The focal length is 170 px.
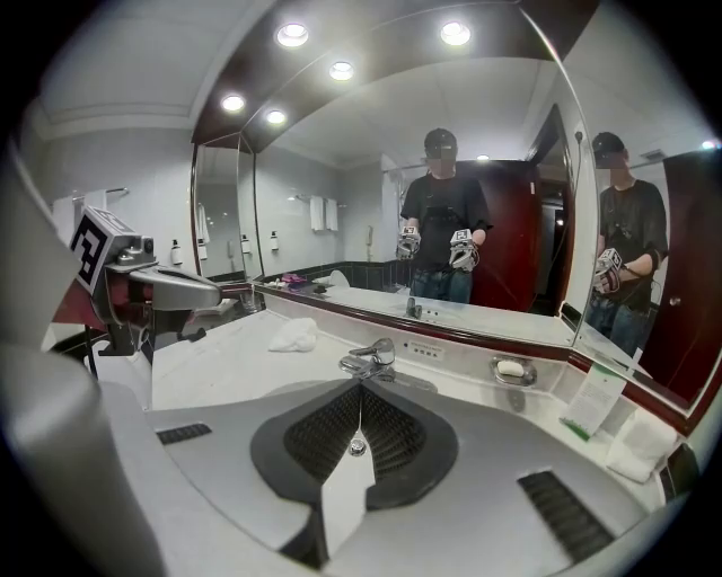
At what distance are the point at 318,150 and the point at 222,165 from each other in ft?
3.121

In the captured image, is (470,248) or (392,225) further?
(392,225)

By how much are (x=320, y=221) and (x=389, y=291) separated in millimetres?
1204

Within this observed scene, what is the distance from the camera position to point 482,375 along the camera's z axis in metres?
0.348

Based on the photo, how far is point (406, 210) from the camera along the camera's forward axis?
3.227 feet

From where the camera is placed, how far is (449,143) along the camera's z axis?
68.9 cm

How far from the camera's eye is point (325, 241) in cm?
183.2

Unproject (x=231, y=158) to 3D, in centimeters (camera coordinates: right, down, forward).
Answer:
(-116.6, -119.4, 105.9)

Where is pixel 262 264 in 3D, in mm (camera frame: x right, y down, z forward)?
(-854, -236, 1320)

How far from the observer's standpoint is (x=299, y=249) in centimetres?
159.0

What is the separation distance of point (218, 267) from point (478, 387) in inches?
81.50

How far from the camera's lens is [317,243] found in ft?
5.758

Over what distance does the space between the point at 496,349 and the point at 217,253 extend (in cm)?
207.9

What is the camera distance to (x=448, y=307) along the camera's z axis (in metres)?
0.827

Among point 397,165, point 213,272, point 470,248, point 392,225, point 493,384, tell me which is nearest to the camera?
point 493,384

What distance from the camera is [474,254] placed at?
0.623m

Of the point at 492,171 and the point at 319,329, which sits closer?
the point at 319,329

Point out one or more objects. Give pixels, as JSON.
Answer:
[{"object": "faucet", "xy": [370, 358]}]
